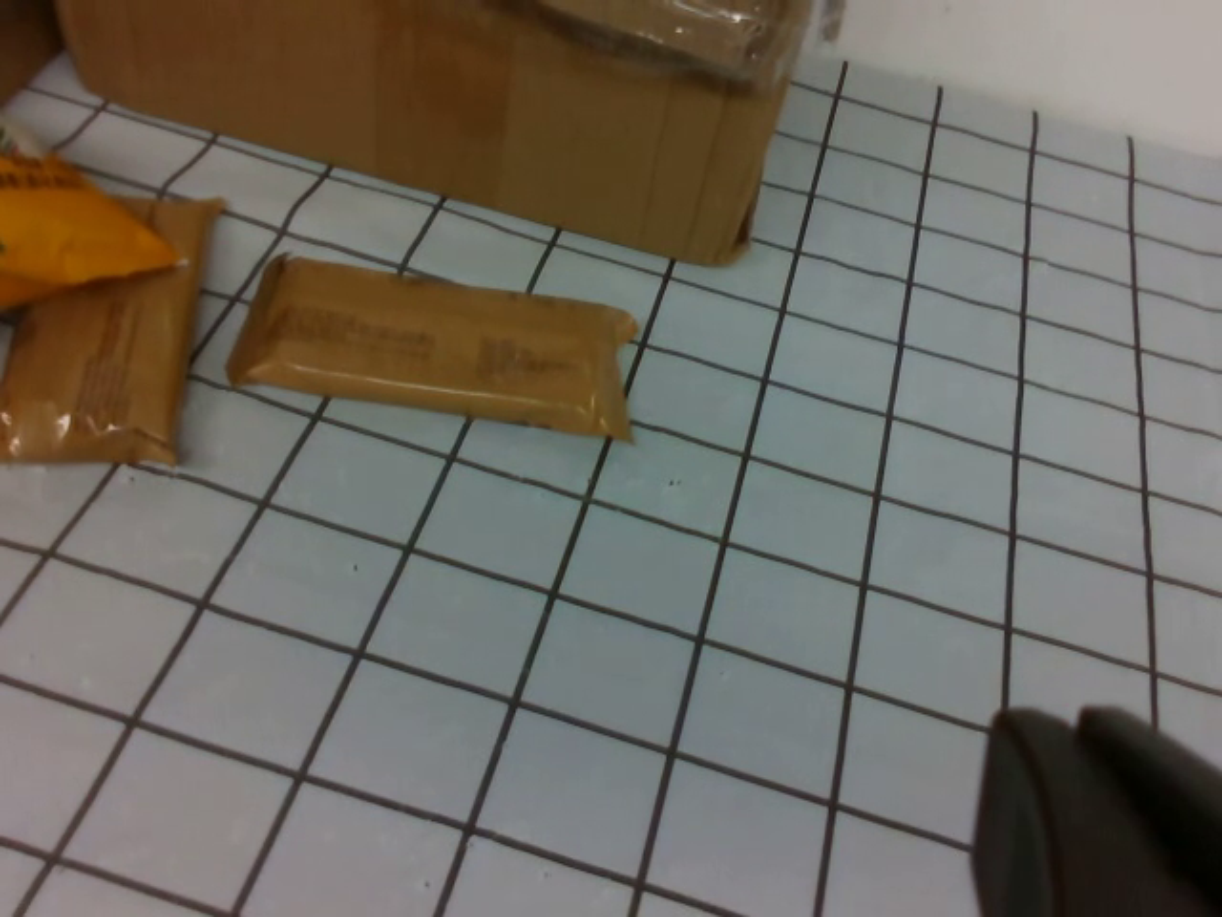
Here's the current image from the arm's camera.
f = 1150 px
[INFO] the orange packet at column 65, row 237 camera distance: 372 mm
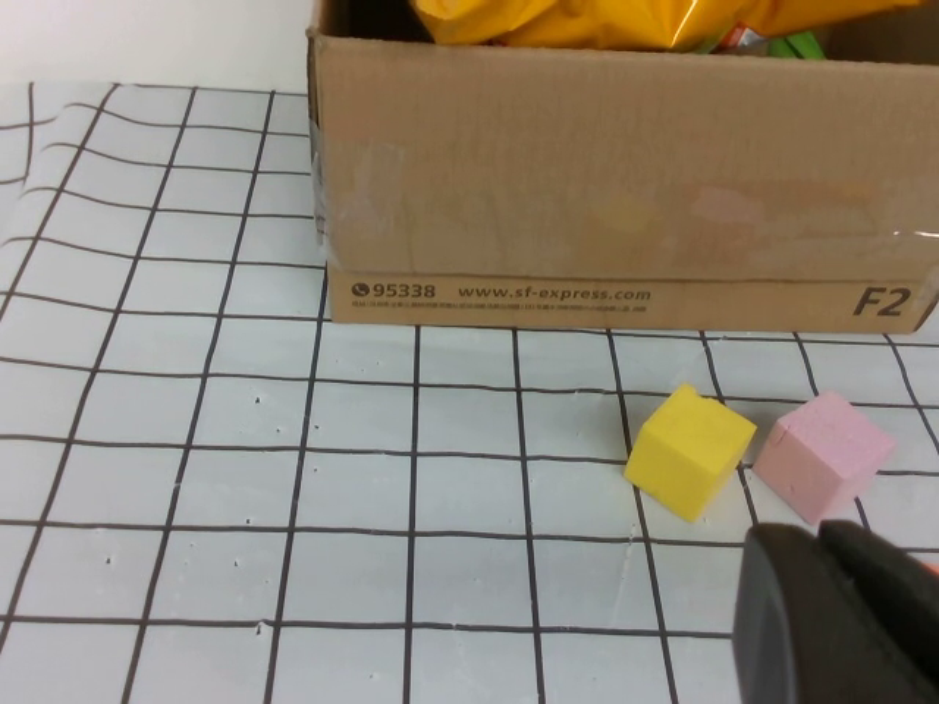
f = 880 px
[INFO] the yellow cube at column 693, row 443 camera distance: 367 mm
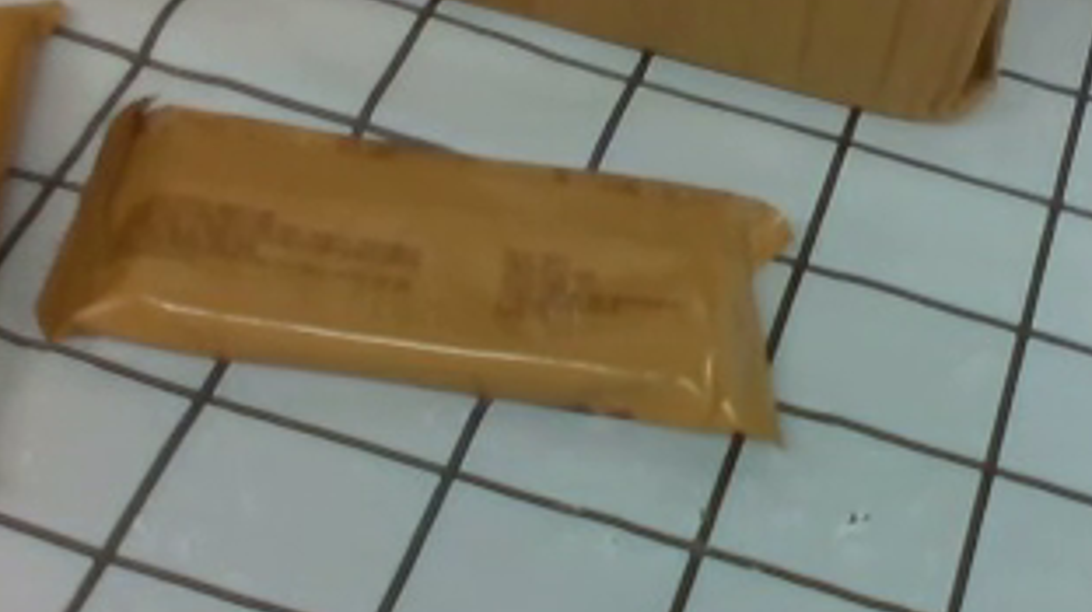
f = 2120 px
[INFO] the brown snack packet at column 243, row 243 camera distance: 394 mm
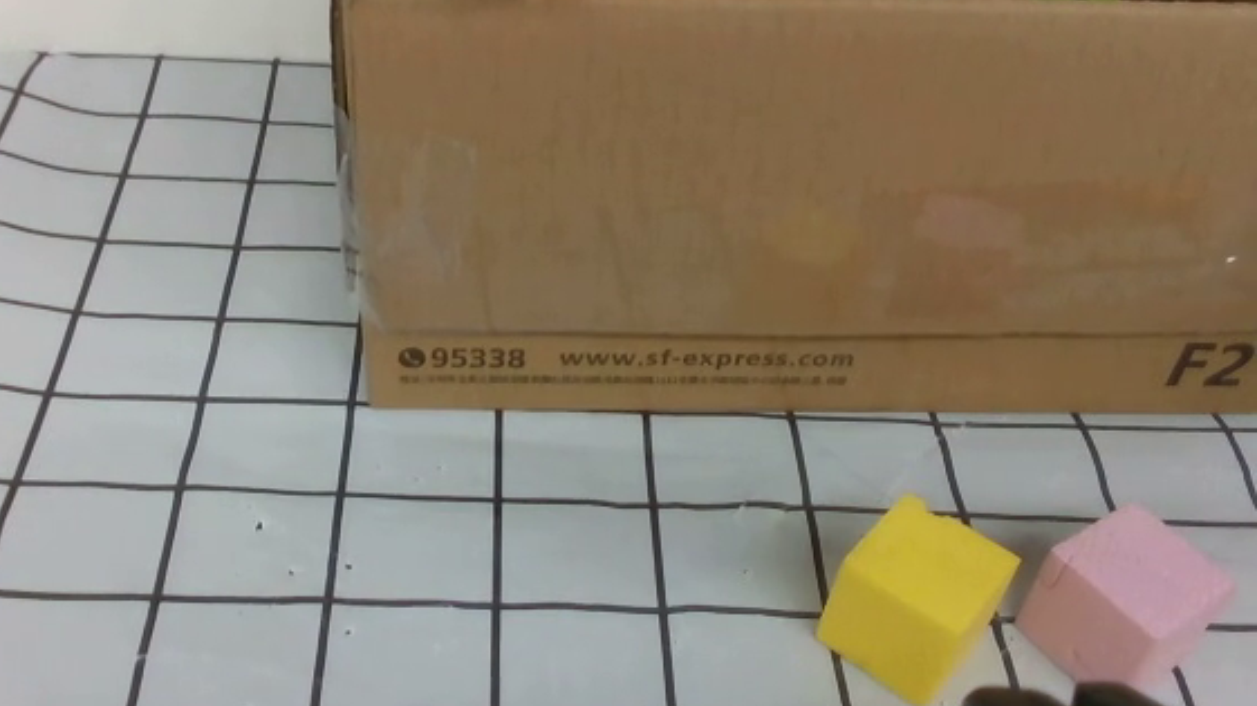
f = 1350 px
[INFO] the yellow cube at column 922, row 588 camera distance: 366 mm
